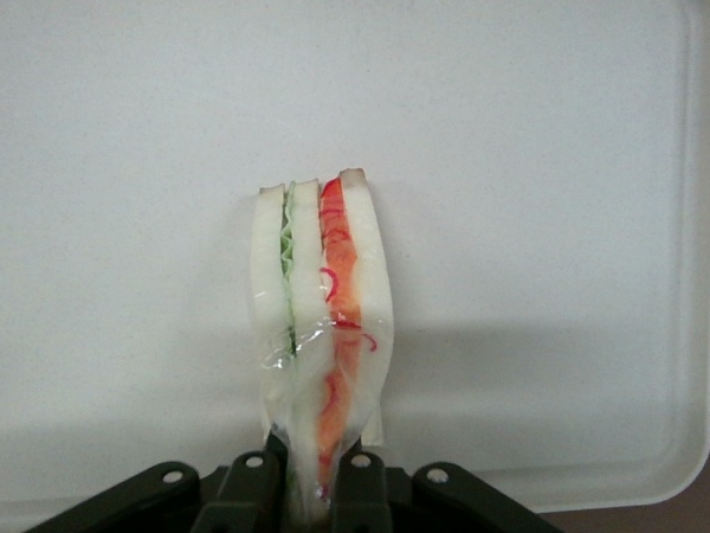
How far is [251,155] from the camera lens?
211 millimetres

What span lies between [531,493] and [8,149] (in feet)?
0.96

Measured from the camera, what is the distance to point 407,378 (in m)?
0.22

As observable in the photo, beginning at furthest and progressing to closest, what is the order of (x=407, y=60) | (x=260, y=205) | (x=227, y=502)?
(x=407, y=60) → (x=260, y=205) → (x=227, y=502)

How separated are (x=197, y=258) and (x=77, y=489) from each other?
4.88 inches

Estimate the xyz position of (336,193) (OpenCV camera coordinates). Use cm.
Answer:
(-0.7, -2.9, 18.7)

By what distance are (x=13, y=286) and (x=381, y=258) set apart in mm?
170

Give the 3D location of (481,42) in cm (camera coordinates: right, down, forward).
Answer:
(5.8, -10.4, 21.5)

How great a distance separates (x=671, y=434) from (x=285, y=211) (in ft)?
0.73

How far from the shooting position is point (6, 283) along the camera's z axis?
0.21m

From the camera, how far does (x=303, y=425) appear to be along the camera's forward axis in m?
0.13

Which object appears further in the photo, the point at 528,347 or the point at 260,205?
the point at 528,347

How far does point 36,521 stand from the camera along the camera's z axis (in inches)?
8.33

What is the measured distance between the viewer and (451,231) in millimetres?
218

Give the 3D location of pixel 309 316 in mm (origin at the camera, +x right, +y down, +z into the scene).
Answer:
(-15, 16, 147)

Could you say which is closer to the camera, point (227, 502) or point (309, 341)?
point (227, 502)

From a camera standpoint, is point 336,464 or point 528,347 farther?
point 528,347

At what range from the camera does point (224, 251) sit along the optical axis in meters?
0.21

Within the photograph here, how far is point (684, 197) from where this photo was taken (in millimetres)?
225

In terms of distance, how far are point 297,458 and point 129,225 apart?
14.0 cm

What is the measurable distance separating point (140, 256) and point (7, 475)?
0.394ft

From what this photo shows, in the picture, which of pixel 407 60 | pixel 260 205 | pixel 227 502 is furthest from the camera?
pixel 407 60

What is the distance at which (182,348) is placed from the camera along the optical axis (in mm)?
213
